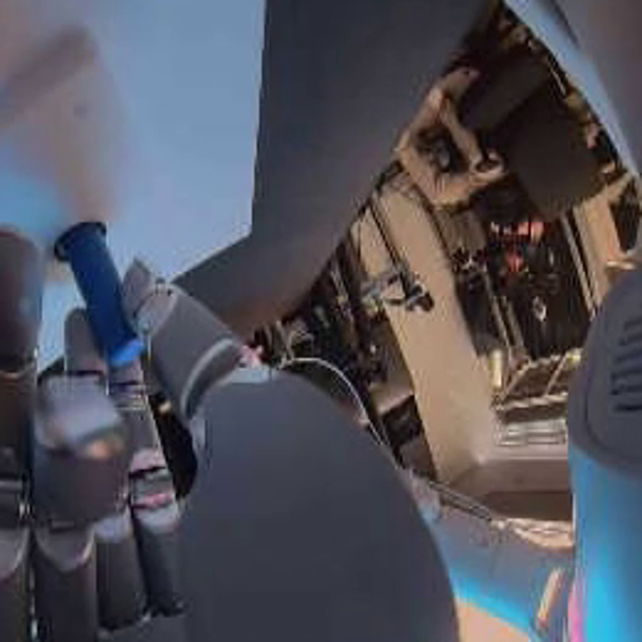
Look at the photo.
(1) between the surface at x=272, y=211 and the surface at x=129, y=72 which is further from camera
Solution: The surface at x=272, y=211 is deeper.
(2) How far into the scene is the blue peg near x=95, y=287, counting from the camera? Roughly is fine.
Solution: That's 93 millimeters.
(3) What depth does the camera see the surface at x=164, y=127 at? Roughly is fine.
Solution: It's 102 millimeters away.
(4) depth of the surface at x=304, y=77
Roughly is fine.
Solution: Its depth is about 131 millimeters.
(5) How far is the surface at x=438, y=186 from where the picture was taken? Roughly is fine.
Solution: I'd estimate 2439 millimeters.
